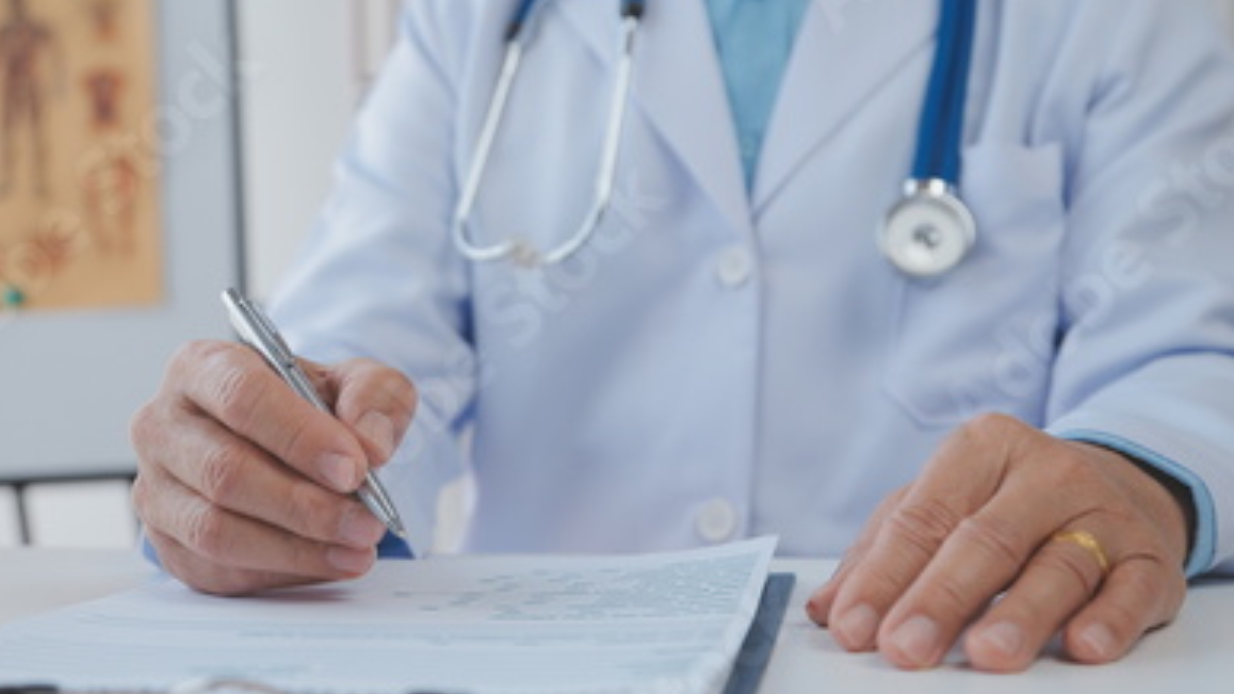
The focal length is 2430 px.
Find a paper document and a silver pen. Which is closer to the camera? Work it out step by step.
Paper document: pixel (369, 647), depth ≈ 57.8 cm
Silver pen: pixel (295, 378), depth ≈ 70.9 cm
Depths: 57.8 < 70.9
Closer to the camera: paper document
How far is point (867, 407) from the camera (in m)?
0.937
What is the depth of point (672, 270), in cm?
96.3
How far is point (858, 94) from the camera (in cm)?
95.3
